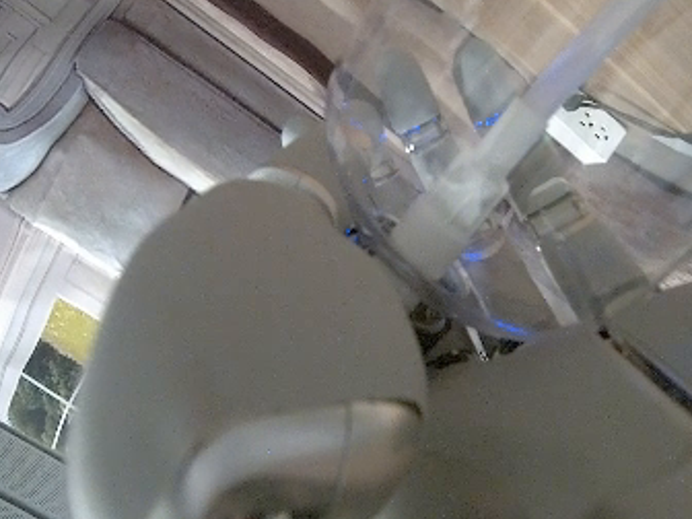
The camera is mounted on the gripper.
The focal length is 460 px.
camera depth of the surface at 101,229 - 60 cm.
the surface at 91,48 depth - 58 cm.
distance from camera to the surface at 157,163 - 59 cm.
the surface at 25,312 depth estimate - 63 cm.
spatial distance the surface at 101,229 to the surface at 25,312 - 15 cm.
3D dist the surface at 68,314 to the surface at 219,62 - 37 cm.
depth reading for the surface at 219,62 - 60 cm.
